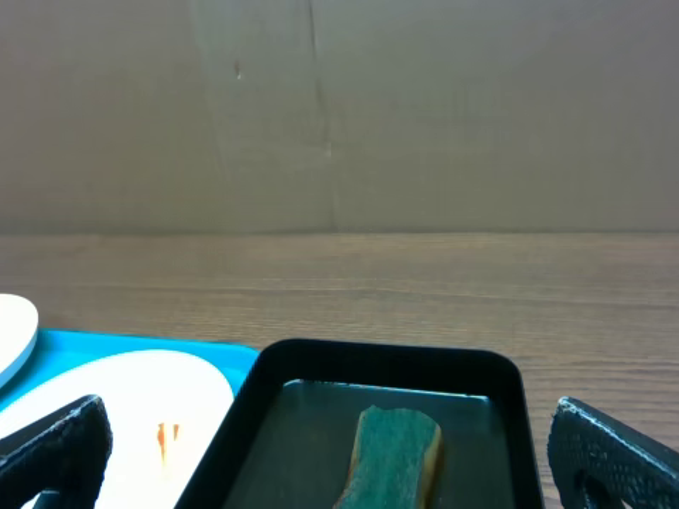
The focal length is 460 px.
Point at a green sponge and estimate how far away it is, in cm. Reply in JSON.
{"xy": [398, 433], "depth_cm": 28.1}
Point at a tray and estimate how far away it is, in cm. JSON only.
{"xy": [68, 348], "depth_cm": 44.8}
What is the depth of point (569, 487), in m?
0.09
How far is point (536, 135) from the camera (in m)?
0.54
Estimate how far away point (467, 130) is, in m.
0.55
